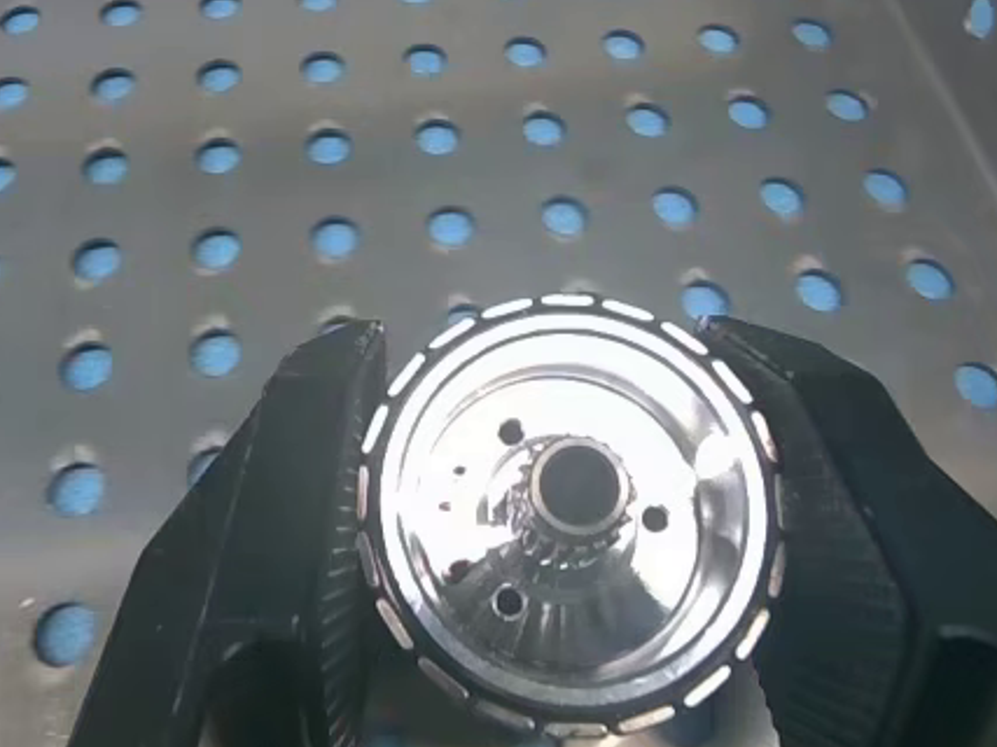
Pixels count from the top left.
- width of the roller (mm): 37
